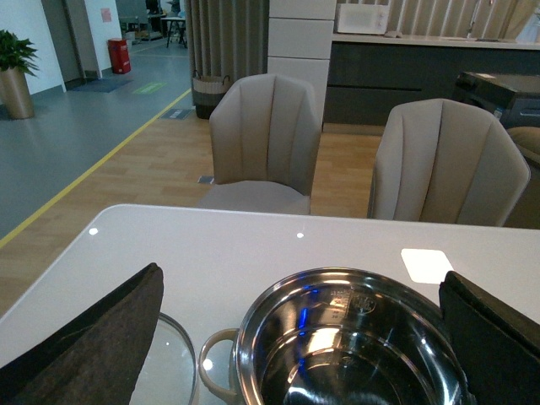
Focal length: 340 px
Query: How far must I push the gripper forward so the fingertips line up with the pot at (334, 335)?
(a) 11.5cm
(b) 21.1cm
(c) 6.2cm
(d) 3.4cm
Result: b
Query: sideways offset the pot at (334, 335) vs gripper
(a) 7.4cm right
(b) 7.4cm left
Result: a
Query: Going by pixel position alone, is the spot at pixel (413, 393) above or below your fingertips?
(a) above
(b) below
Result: b
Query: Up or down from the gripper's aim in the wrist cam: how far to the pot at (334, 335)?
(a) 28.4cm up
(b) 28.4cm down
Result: b
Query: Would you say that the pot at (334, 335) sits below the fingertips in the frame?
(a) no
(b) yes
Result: b
